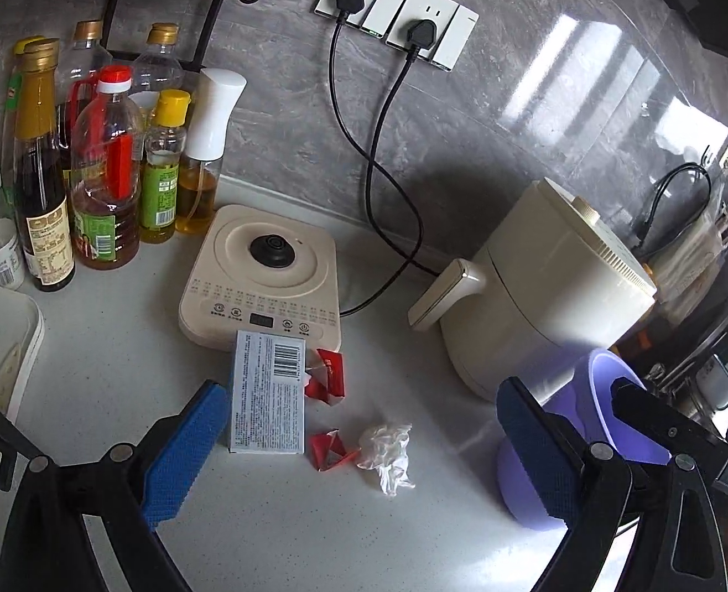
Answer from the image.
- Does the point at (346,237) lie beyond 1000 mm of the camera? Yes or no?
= No.
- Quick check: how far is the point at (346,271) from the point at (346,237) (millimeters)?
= 52
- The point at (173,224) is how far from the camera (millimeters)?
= 373
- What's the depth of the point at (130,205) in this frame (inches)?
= 11.1
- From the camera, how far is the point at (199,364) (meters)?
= 0.295
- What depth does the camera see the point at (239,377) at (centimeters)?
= 26.6
